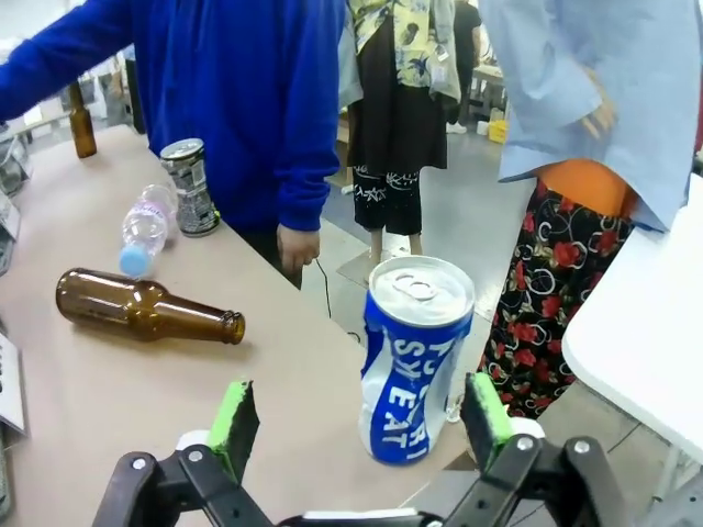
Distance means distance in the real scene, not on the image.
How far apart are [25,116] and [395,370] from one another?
2.497m

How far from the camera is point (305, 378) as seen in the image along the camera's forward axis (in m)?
0.298

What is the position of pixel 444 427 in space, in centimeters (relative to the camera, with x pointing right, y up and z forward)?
(6.7, -11.0, 26.4)

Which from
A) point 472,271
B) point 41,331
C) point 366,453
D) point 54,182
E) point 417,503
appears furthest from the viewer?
point 472,271

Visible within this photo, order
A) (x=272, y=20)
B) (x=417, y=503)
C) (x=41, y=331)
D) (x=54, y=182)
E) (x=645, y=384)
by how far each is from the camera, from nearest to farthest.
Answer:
(x=417, y=503) → (x=645, y=384) → (x=41, y=331) → (x=272, y=20) → (x=54, y=182)

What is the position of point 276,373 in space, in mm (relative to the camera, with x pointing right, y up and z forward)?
(-59, -78, 300)

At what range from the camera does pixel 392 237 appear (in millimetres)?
2133

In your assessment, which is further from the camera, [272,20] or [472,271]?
[472,271]

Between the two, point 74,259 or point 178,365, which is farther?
point 74,259

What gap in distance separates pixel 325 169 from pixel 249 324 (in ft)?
1.404

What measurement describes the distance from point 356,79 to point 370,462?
1376 mm

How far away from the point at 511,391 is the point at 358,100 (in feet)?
3.664

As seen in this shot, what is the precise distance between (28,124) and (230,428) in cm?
237.4

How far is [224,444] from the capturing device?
10.3 cm

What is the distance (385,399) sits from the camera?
0.693ft

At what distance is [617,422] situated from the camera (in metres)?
1.077

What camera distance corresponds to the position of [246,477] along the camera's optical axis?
227mm

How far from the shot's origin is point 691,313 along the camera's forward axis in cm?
35.9

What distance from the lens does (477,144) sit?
3.817 metres

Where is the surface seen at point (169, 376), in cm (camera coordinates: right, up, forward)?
(-14.7, -8.2, 29.0)

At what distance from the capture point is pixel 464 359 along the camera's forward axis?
149.5cm

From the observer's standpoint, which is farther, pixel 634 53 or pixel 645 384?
pixel 634 53

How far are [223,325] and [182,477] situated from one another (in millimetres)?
215
